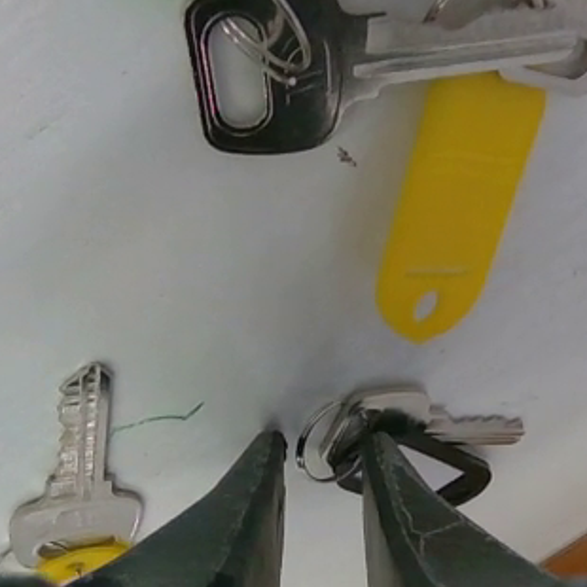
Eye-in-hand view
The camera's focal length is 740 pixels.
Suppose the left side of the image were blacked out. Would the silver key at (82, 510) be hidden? Yes.
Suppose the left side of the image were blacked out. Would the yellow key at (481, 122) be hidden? No.
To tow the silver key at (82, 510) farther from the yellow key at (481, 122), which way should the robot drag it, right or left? Left.
